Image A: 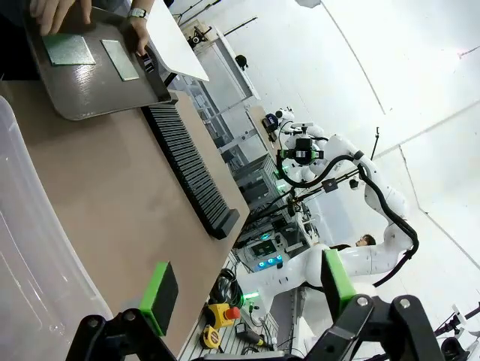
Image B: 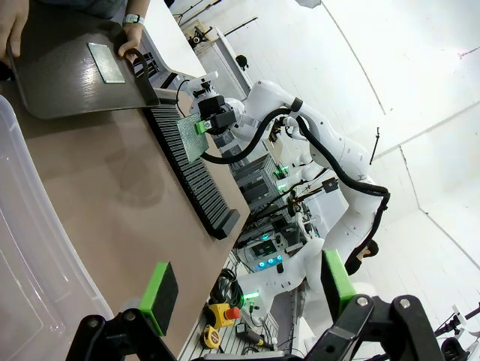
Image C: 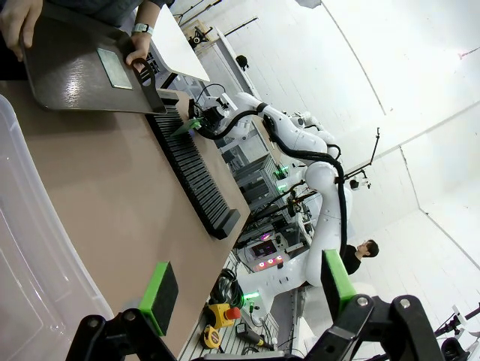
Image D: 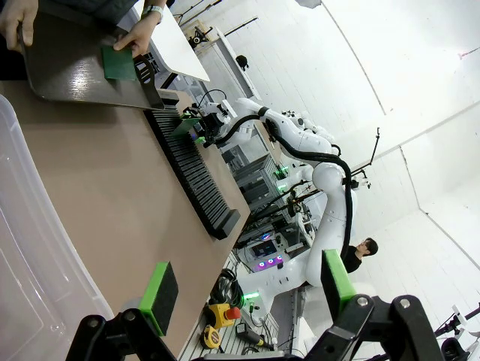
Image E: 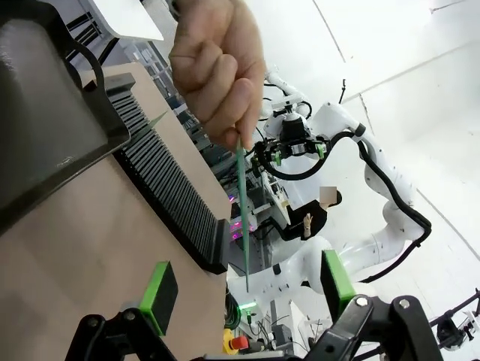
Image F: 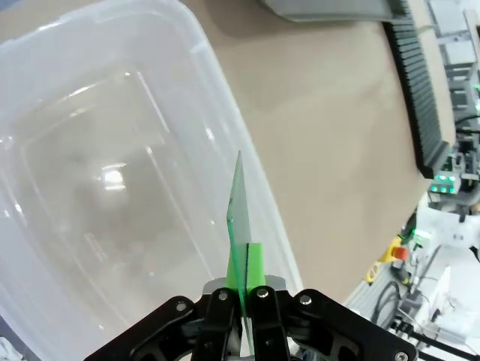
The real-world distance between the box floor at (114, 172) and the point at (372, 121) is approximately 0.43m.
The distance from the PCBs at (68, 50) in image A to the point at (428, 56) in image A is 4.69m.
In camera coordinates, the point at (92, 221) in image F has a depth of 0.23m.
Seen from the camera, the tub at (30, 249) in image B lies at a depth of 0.27m.
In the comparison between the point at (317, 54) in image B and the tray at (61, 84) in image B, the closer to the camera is the tray at (61, 84) in image B.
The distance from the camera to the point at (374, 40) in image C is 3.43m.
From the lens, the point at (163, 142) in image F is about 0.26m away.
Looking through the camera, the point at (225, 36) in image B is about 4.01m away.
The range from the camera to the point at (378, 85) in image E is 3.81m.
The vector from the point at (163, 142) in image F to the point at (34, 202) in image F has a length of 0.14m.
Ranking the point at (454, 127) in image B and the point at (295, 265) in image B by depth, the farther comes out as the point at (454, 127) in image B.
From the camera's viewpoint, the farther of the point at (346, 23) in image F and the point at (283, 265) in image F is the point at (346, 23) in image F.
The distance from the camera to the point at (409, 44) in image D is 3.27m.
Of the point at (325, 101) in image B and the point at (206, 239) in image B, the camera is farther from the point at (325, 101) in image B.
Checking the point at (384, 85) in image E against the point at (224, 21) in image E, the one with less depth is the point at (224, 21) in image E.
